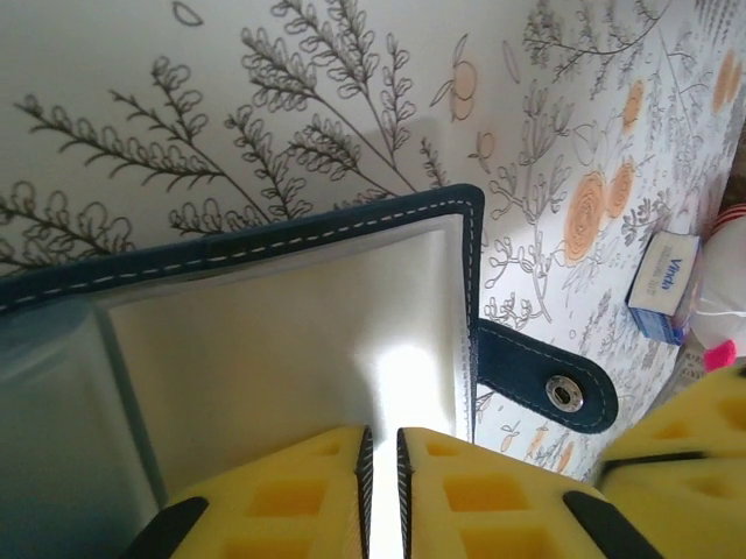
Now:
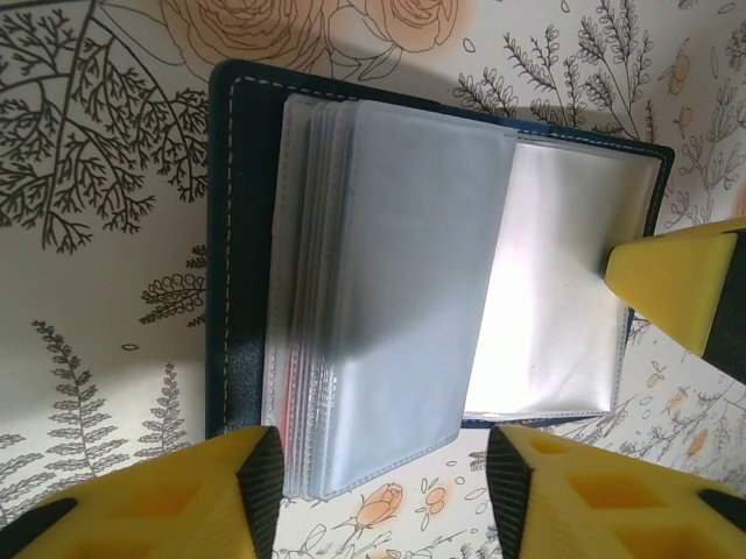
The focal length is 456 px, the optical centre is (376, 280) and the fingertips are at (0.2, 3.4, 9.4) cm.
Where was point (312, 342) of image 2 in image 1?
out of view
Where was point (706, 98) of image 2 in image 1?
[510, 112]
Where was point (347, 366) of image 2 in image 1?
out of view
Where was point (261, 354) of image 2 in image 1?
out of view
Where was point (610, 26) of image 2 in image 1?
[313, 37]
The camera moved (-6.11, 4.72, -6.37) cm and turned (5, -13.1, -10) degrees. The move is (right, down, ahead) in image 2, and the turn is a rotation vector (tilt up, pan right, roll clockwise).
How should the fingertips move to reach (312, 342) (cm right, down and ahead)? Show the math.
Match in image 1: out of view, so can't triangulate
Estimated depth: about 10.4 cm
Right of the camera = (x - centre x) * depth / focal length = (312 - 376) * 10.4 / 456 = -1.5 cm
Down from the camera = (y - centre y) * depth / focal length = (342 - 280) * 10.4 / 456 = 1.4 cm
From the fingertips = (right, down, depth) - fingertips = (-1.5, 1.4, 10.4) - (0.2, 3.4, 9.4) = (-1.7, -2.0, 1.0) cm
Is that point where the fingertips would close? no
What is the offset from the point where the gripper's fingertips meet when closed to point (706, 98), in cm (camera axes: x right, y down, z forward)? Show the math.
Match in image 1: (510, 112)
Lens distortion: small
Without the rotation = (510, 112) rotated by (-5, 13.1, 10) degrees = (655, 178)
Shift in y = 178 - 98 = 80 px
Pixels from centre = 178 - 280 = -102 px
Depth = (focal length * move down - pixels from centre * move ahead) / shift = (456 * 4.72 - (-102) * (-6.37)) / 80 = (2152.32 - 649.74) / 80 = 1502.58 / 80 = 18.8 cm
Right of the camera: about 13.8 cm
Down from the camera: about -7.6 cm
From the fingertips = (right, down, depth) - fingertips = (13.8, -7.6, 18.8) - (0.2, 3.4, 9.4) = (13.6, -11.0, 9.4) cm
Is that point where the fingertips would close? no
